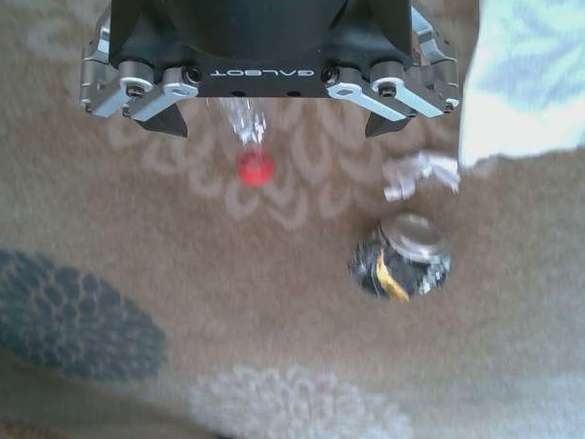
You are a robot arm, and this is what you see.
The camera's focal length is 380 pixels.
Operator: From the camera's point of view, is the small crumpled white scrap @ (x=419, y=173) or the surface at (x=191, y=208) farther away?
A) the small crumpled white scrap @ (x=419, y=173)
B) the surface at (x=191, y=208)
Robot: B)
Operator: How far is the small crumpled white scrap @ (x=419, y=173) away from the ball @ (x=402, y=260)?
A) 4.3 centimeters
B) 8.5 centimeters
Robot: B)
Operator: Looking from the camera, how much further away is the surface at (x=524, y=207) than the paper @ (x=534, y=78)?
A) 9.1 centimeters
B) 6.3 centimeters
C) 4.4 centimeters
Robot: A)
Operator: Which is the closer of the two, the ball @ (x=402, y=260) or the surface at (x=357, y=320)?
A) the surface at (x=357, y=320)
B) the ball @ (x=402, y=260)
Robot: B)
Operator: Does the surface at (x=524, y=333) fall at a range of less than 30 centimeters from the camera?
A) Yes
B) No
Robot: B)
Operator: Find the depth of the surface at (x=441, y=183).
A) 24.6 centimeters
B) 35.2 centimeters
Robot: B)
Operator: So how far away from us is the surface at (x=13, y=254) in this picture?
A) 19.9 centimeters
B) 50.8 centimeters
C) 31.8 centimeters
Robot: B)
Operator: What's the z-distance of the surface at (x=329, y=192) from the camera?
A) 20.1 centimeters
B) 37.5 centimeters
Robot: B)
